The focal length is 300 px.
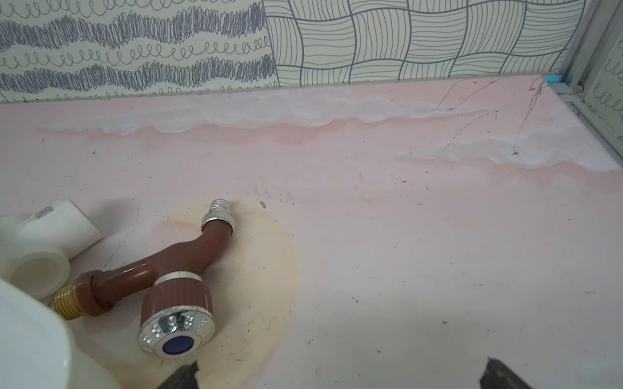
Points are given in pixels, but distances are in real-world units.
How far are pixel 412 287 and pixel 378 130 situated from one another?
16.9 centimetres

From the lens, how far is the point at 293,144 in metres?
0.314

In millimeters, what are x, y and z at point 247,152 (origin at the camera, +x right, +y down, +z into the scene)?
(-63, -40, 314)

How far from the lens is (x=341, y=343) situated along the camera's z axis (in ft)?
0.577

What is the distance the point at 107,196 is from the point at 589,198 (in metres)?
0.414

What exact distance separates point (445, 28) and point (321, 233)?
300mm

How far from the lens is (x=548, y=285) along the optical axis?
179 mm

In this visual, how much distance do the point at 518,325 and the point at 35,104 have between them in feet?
1.934

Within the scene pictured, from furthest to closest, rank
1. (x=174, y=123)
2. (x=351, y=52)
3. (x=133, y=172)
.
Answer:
(x=351, y=52)
(x=174, y=123)
(x=133, y=172)

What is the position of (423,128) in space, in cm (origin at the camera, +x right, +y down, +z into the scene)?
(11.8, -6.3, 30.5)

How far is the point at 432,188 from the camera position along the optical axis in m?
0.249

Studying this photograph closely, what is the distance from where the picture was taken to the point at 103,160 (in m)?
0.333

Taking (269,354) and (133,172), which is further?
(133,172)

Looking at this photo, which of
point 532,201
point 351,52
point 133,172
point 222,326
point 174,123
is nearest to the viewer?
point 222,326

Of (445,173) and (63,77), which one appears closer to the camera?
(445,173)

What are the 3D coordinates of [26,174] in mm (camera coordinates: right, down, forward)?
(-288, -18, 332)

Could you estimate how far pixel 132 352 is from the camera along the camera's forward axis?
19.0 centimetres

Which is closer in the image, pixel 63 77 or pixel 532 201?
pixel 532 201

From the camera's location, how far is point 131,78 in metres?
0.449

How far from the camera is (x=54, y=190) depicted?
1.013 ft

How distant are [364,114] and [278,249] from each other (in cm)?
18.4

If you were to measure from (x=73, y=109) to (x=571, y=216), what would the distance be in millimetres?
553

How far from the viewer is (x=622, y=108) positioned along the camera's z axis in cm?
32.1
